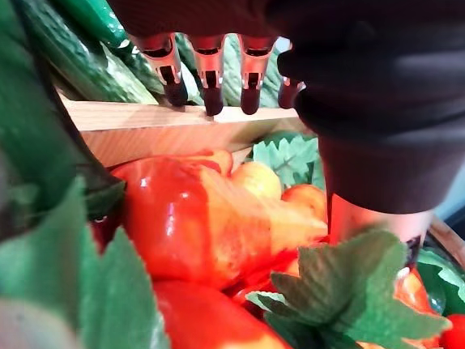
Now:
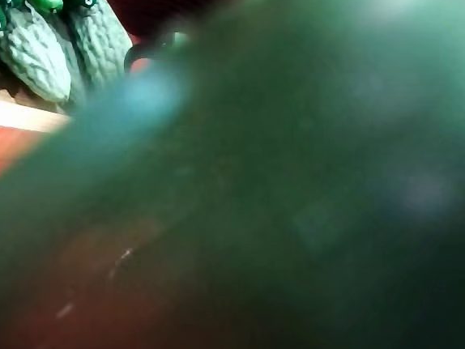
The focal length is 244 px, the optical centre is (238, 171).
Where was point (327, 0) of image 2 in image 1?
out of view
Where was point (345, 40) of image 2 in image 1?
out of view
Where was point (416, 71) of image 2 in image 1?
out of view
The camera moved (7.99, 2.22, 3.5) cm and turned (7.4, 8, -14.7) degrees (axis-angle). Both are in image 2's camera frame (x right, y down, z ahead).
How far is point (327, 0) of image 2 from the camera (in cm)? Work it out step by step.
Match in image 1: out of view, so can't triangulate
Estimated depth ~ 6.3 cm
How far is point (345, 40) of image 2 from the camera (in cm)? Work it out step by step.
Match in image 1: out of view, so can't triangulate
Estimated depth ~ 6.2 cm
